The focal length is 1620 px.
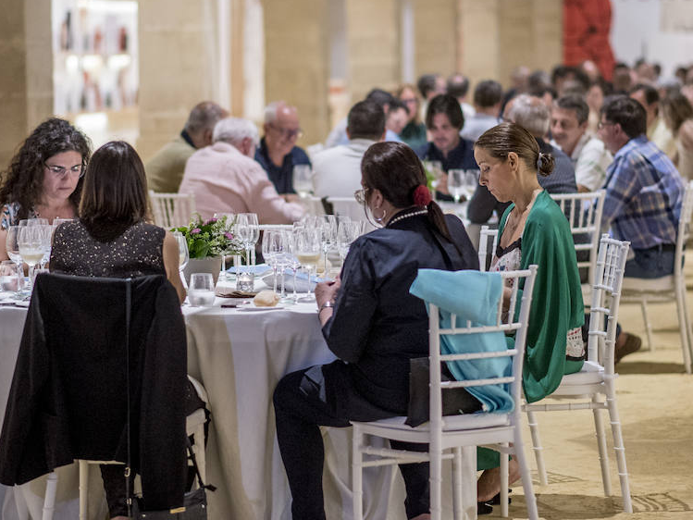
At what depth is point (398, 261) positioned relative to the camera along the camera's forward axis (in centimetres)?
469

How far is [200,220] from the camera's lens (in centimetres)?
559

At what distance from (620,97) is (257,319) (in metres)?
3.90

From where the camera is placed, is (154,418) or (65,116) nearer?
(154,418)

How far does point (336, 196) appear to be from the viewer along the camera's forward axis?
330 inches

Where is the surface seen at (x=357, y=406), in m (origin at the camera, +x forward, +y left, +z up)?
(4.76, -0.03, -0.43)

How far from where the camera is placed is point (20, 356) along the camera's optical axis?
457cm

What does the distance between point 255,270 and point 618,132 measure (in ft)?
10.6

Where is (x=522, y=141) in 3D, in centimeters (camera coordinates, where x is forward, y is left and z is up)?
(531, -58, 39)

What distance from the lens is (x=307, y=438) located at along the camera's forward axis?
4918 mm

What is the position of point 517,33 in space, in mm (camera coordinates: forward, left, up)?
(28865, -3052, 4034)

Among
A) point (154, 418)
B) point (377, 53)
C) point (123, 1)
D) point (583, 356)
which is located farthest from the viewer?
point (123, 1)

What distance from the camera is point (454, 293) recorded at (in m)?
4.56

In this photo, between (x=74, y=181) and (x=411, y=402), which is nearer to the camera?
(x=411, y=402)

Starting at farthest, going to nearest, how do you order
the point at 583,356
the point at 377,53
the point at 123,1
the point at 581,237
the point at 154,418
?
the point at 123,1 > the point at 377,53 > the point at 581,237 > the point at 583,356 > the point at 154,418

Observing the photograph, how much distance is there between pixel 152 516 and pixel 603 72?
33991 millimetres

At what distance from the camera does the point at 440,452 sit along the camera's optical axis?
15.5ft

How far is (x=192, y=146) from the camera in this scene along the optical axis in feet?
30.2

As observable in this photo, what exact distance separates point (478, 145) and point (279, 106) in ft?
13.3

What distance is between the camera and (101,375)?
4.59 m

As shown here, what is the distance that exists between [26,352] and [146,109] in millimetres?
9456

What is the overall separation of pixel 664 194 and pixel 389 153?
359cm

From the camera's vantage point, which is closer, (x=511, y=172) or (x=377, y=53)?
(x=511, y=172)
